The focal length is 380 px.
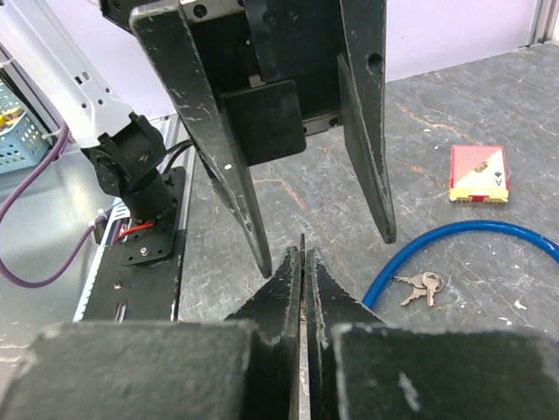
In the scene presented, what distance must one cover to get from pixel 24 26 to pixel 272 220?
0.331 metres

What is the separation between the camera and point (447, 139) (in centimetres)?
54.6

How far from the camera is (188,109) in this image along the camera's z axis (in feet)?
0.538

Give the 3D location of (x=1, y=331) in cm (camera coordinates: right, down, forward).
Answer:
(-33.7, 14.7, 48.3)

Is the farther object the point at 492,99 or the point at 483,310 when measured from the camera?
the point at 492,99

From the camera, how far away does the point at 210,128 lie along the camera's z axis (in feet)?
0.546

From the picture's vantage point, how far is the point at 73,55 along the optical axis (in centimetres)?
41.8

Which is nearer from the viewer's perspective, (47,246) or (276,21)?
(276,21)

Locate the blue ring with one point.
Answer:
(499, 229)

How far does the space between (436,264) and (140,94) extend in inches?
25.85

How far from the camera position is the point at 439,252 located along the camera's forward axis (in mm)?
410

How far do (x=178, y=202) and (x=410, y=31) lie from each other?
1.824ft

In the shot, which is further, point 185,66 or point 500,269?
point 500,269

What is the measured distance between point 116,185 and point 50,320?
18.3cm

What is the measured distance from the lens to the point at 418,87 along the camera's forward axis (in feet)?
2.198

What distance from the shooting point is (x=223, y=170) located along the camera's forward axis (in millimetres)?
169

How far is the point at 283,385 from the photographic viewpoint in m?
0.053

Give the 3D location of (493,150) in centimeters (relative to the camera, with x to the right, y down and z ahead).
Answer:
(28.2, -7.9, 47.6)
